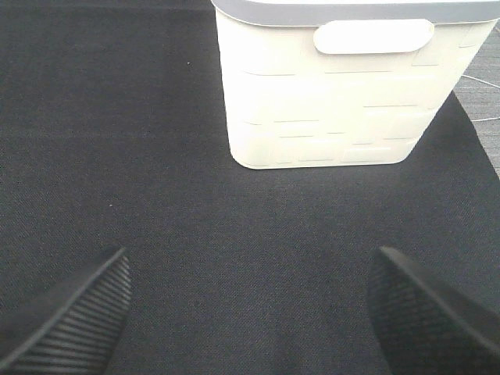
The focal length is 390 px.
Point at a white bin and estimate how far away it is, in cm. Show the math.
Position in the image: (328, 109)
Edges: (223, 84), (455, 84)
Size in pixels = 455 - 223 = 232 px
True size ≈ 20.2 cm
Depth = focal length * true size / size in pixels = 390 * 20.2 / 232 = 34.0 cm
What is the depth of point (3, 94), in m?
0.493
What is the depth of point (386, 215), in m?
0.401
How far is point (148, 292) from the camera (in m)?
0.342
